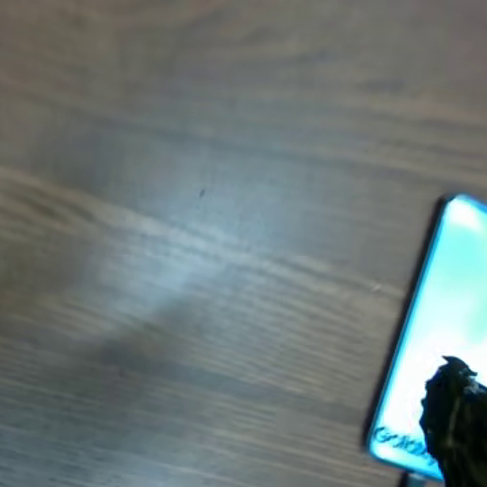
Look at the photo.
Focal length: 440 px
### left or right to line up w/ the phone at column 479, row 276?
Pretty sure it's right.

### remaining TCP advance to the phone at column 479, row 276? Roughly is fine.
15 centimetres along the approach axis.

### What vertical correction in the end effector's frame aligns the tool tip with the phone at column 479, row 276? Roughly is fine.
The gripper should go 6 centimetres down.

